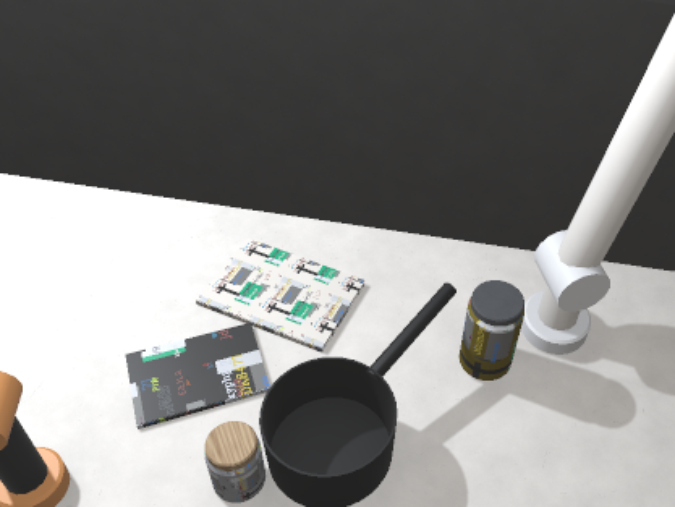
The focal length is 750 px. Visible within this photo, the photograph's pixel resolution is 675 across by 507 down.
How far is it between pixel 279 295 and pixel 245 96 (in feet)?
1.201

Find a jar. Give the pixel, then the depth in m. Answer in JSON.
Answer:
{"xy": [235, 462], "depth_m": 0.904}

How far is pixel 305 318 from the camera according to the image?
1.156 meters

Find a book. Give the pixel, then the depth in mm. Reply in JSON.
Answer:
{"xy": [195, 374], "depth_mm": 1096}

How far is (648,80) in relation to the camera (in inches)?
31.90

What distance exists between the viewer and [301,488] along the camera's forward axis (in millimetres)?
927

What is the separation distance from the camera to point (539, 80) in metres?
1.158

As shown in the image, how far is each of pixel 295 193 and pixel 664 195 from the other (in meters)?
0.690

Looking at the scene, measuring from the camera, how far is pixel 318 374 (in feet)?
3.365

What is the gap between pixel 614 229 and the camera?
944 mm

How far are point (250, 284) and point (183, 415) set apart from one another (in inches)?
9.24

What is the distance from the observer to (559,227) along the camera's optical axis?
137.5 cm

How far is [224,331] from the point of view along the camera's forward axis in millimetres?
1146

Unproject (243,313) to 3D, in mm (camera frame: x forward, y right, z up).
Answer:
(1165, -139, -90)

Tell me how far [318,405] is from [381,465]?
156mm

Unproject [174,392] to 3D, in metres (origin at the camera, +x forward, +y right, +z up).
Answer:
(1.077, -0.220, -0.191)

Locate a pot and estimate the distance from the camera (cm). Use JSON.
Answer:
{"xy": [337, 421], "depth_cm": 104.2}
